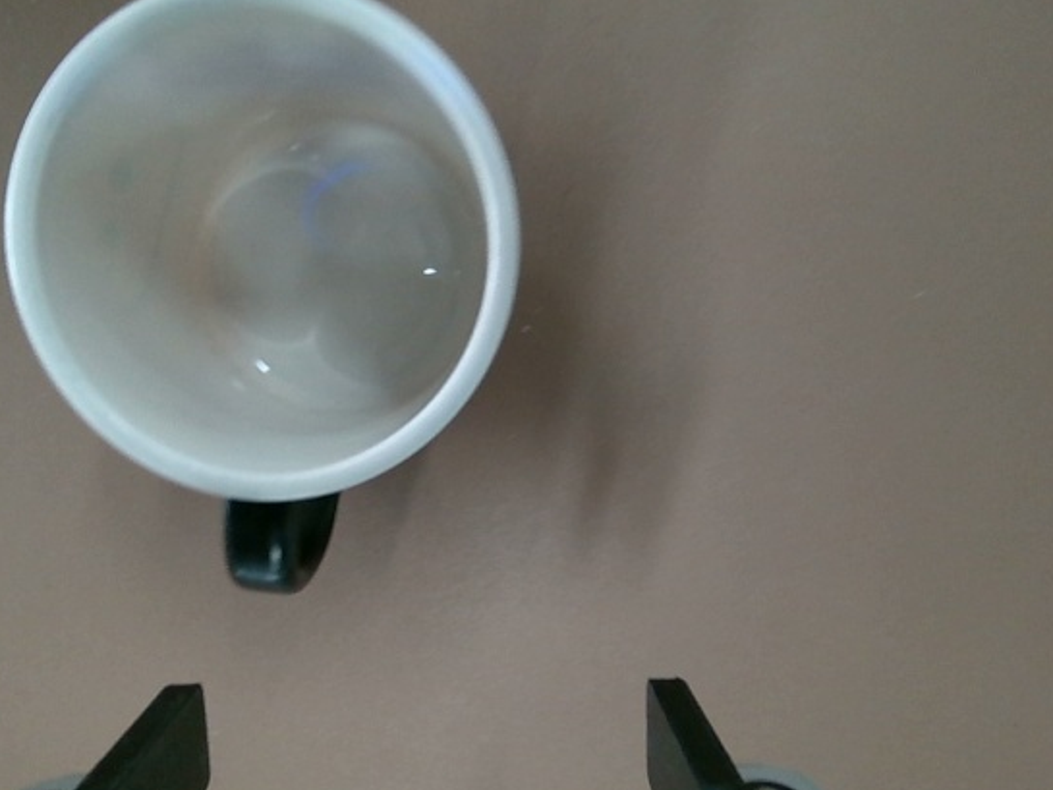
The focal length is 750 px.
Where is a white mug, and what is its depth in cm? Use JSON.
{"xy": [263, 234], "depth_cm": 21.3}
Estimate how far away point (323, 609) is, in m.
0.228
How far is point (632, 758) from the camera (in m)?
0.234
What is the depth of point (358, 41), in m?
0.164
